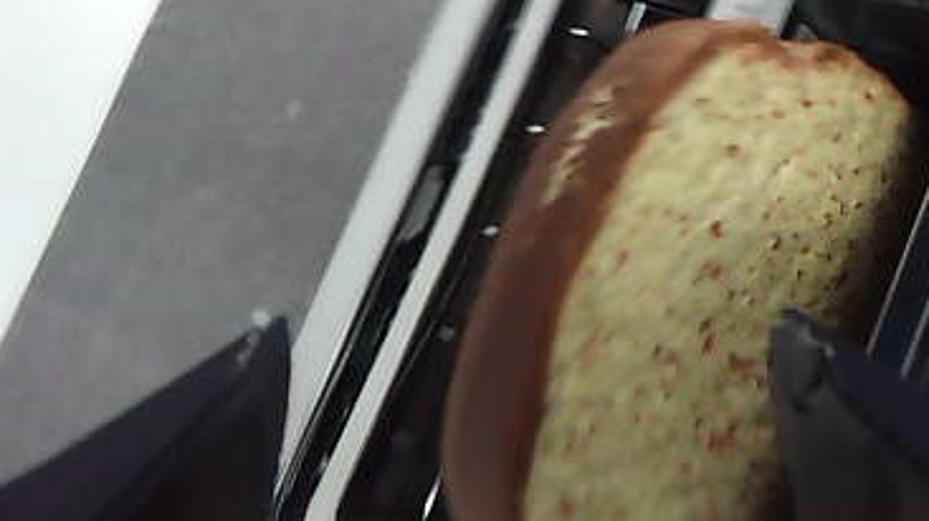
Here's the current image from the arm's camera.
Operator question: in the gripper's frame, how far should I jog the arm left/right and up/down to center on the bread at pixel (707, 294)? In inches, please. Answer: Right by 1.2 inches, then down by 1.0 inches
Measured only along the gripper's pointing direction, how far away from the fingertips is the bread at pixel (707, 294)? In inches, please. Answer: 2.2 inches
